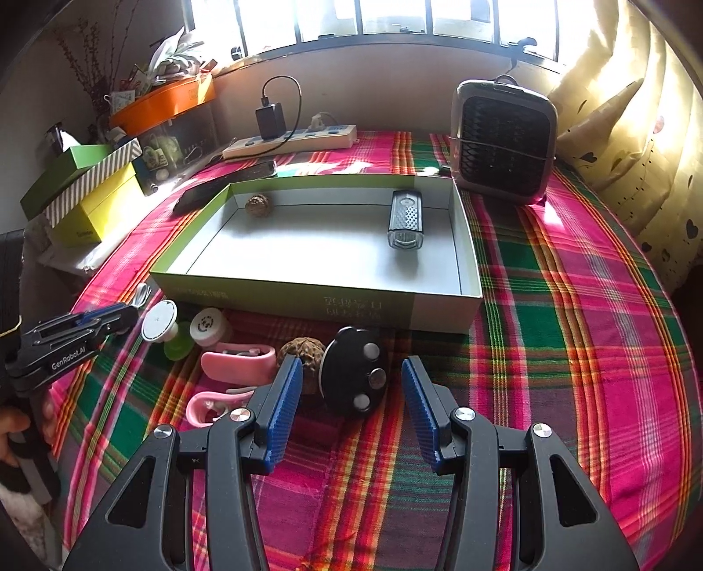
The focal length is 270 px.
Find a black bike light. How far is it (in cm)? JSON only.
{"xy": [405, 220], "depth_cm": 20.2}
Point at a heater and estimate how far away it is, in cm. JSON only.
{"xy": [505, 141], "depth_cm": 20.7}
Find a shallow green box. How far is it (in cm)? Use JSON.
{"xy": [281, 294], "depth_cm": 16.0}
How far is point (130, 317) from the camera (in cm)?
18.6
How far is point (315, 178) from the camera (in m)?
0.25
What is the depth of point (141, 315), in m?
0.20
